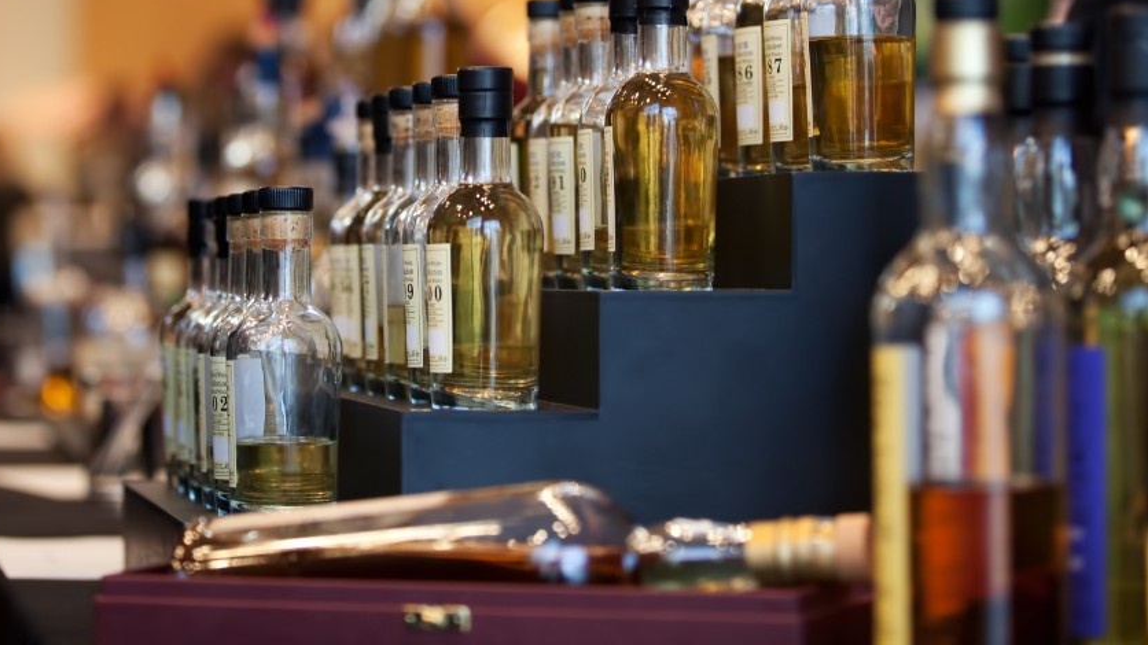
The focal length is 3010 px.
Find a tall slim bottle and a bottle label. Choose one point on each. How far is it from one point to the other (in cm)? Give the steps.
Tall slim bottle: pixel (484, 264), depth ≈ 145.9 cm
Bottle label: pixel (221, 423), depth ≈ 157.0 cm
Gap in the image plane ≈ 16.4 cm
Depth gap = 157.0 − 145.9 = 11.1 cm
Total distance = √(gap in the image plane² + depth gap²) = √(16.4² + 11.1²) = 19.8 cm
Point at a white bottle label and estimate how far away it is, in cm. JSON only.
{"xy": [779, 77], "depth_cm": 149.4}
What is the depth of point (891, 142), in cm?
145.9
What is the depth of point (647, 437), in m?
1.430
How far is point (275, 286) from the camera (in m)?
1.567
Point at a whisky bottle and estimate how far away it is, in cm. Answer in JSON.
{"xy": [529, 540], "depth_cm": 127.4}
